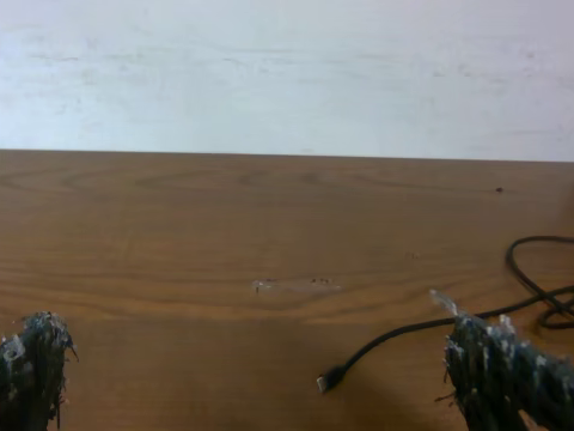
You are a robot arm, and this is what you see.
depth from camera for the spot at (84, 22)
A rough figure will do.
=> 0.49 meters
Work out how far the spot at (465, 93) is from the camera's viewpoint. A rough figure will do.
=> 0.60 meters
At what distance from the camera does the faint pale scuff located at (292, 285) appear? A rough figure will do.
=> 0.36 meters
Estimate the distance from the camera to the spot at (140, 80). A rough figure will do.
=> 0.54 meters
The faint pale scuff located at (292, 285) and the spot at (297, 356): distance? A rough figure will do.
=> 0.08 meters
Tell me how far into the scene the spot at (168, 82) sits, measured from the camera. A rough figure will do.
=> 0.54 meters
